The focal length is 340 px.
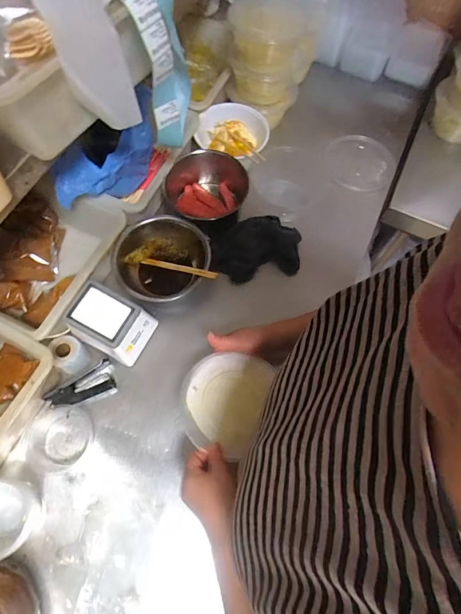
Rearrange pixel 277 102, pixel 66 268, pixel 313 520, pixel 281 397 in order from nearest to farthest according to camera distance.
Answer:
pixel 313 520 < pixel 281 397 < pixel 66 268 < pixel 277 102

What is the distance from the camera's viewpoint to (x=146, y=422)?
0.60 meters

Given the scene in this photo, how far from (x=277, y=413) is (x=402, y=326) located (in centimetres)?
15.1

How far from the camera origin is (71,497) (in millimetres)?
550

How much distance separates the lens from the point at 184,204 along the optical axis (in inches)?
29.11

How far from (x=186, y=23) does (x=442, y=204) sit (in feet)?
2.45

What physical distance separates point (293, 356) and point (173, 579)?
0.41 m

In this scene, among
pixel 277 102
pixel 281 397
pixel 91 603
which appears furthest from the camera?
pixel 277 102

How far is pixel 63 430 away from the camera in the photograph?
23.31 inches

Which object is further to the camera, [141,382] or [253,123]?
[253,123]

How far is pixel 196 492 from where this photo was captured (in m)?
0.45

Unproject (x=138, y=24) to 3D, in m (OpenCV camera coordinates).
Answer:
(-0.105, -0.323, 0.393)

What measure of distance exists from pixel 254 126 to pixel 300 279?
1.281 feet

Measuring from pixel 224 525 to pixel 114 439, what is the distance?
0.833 ft

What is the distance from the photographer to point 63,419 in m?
0.60

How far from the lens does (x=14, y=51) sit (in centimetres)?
32.9

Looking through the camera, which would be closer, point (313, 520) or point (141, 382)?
point (313, 520)

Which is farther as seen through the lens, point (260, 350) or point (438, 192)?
point (438, 192)

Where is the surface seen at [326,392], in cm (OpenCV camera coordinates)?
(8.5, 7.5, 30.3)

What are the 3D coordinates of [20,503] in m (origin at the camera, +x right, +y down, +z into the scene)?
(-0.334, 0.314, 0.547)

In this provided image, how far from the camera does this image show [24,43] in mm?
321

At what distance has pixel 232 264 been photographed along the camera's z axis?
704 millimetres

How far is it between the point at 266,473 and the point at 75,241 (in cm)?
63.3
